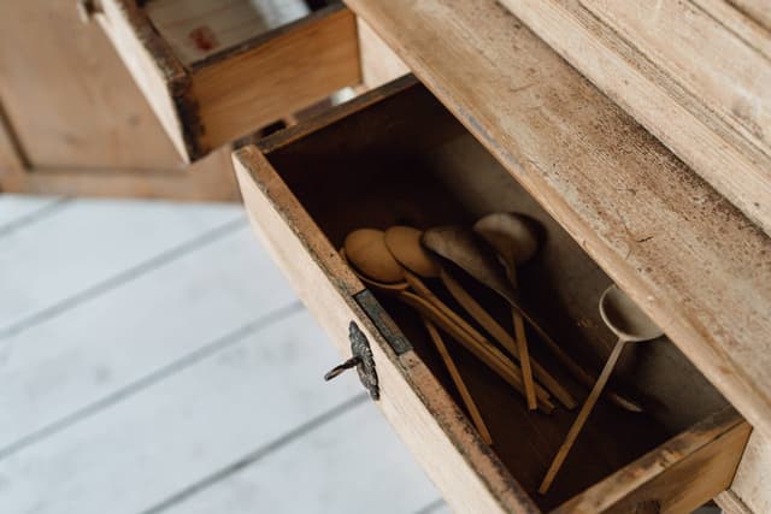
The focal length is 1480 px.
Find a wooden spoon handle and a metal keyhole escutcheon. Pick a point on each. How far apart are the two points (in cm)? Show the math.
Wooden spoon handle: at (582, 418), depth ≈ 136.6 cm
Metal keyhole escutcheon: at (359, 361), depth ≈ 138.8 cm
Offset in the image plane ≈ 21.3 cm
Depth offset = 138.8 - 136.6 = 2.2 cm
Total distance = √(offset in the image plane² + depth offset²) = √(21.3² + 2.2²) = 21.4 cm
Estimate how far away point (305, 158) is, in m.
1.53
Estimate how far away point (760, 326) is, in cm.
117.5
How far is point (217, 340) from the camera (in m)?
2.13
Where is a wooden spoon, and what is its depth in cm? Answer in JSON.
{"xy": [495, 279], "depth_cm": 147.3}
